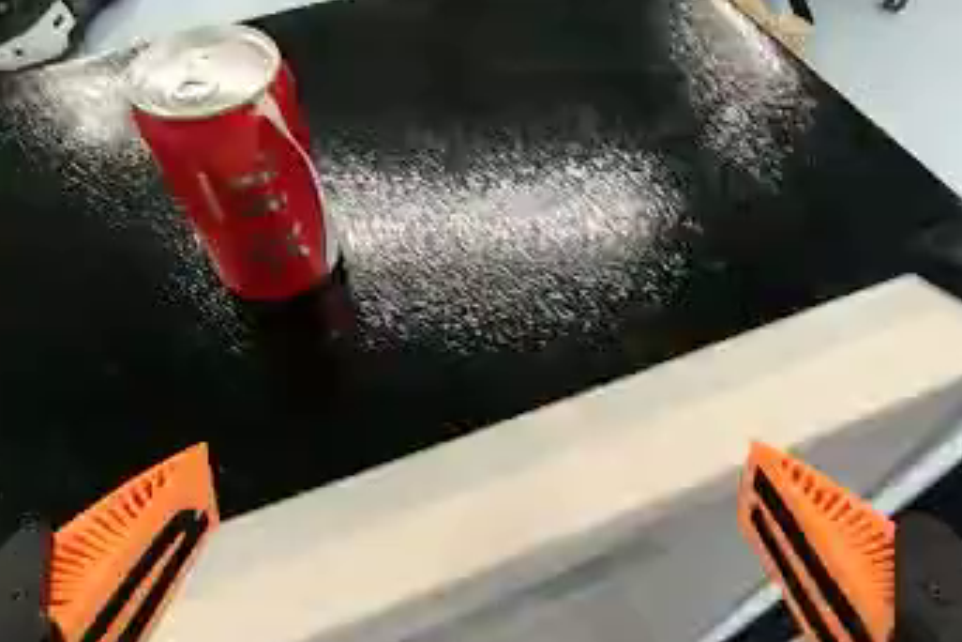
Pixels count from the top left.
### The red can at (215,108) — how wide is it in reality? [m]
0.054 m

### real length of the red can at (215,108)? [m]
0.114 m

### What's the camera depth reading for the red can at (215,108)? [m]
0.227 m

